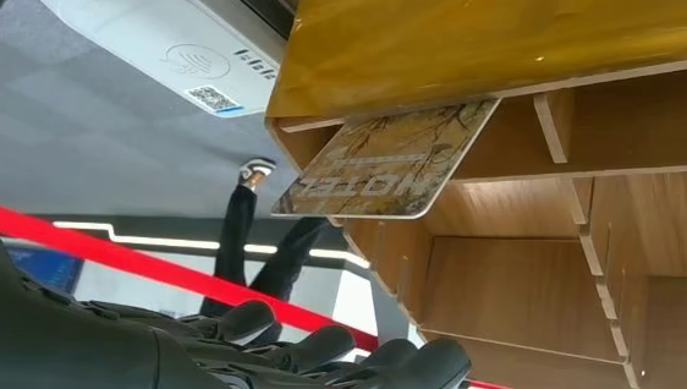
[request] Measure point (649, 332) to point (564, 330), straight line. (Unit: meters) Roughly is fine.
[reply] 0.04
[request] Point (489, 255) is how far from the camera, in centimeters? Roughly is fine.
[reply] 27
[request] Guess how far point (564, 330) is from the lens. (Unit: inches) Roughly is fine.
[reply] 9
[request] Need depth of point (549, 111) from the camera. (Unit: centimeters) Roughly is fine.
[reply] 14
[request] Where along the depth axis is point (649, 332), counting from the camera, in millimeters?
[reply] 229
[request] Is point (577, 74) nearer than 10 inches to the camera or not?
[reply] Yes.
